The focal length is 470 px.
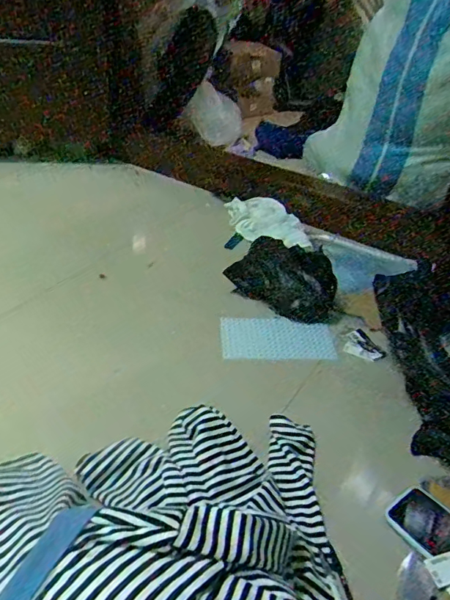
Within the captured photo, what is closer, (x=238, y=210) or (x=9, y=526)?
(x=9, y=526)

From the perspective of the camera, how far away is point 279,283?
103.0cm

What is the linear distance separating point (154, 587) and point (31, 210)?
3.689 ft

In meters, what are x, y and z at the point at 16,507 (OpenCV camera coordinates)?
(-0.235, 0.234, 0.528)

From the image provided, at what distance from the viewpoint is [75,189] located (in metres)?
1.353

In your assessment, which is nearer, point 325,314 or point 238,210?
point 325,314

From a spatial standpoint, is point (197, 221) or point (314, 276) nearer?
point (314, 276)

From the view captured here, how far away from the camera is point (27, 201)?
4.361 feet

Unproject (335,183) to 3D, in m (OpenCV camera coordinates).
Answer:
(0.286, -0.302, 1.215)

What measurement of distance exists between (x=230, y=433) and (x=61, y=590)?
0.349 m

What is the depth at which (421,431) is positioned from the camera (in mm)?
789

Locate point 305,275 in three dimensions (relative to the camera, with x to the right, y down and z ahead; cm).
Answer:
(17.0, -5.2, 98.3)

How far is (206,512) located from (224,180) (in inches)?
46.21

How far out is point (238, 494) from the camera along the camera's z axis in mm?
673

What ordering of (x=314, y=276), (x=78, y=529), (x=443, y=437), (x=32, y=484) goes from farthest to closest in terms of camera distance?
(x=314, y=276) → (x=443, y=437) → (x=32, y=484) → (x=78, y=529)

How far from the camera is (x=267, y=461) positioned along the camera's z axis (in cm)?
72.7

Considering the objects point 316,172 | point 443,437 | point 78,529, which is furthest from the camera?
point 316,172

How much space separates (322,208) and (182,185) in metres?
0.427

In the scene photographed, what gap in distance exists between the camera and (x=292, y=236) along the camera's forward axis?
1.231 meters

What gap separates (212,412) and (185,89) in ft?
3.202

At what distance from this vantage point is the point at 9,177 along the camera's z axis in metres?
1.450

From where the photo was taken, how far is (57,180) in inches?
54.76

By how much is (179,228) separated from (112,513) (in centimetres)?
93.8
